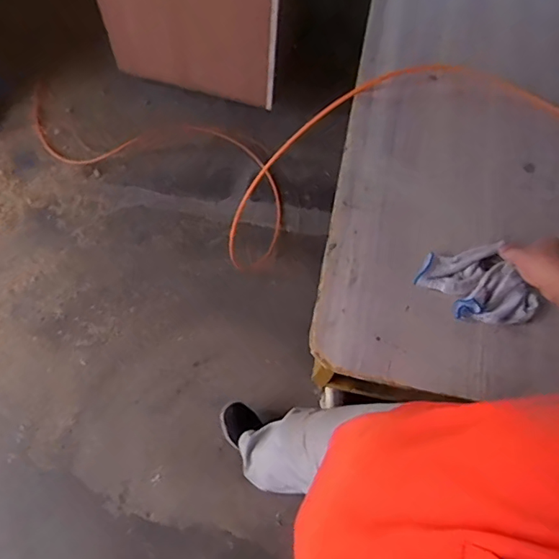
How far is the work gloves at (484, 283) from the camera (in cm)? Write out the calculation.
Edges: (414, 284), (529, 285)
Actual span ≈ 20.4 cm
Apparent span = √((529 − 414)² + (285 − 284)²) = 115 px
Focal length ≈ 510 px
Depth = focal length × actual span / apparent span = 510 × 20.4 / 115 = 90.5 cm
